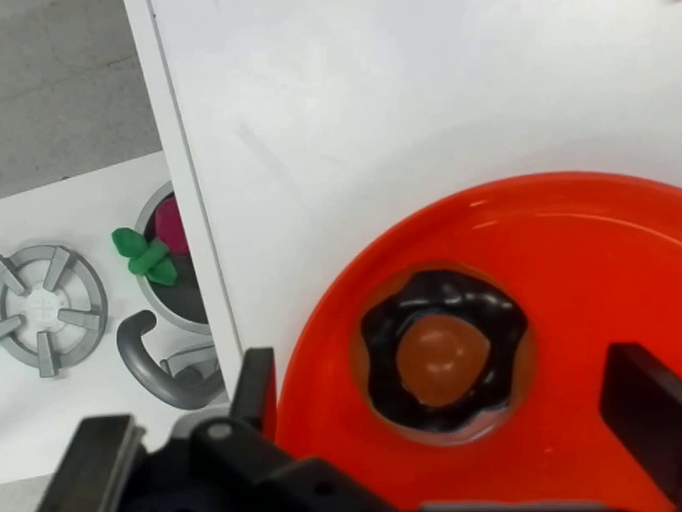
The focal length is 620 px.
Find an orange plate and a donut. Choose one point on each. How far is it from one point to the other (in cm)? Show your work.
Orange plate: pixel (609, 253), depth ~ 20.3 cm
Donut: pixel (443, 357), depth ~ 20.3 cm
Gap across the image ~ 6.4 cm
Depth gap = 20.3 - 20.3 = 0.0 cm
Total distance = sqrt(gap across the image**2 + depth gap**2) = sqrt(6.4**2 + 0.0**2) = 6.4 cm
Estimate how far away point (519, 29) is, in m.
0.210
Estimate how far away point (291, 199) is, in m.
0.230
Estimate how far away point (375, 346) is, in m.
0.209
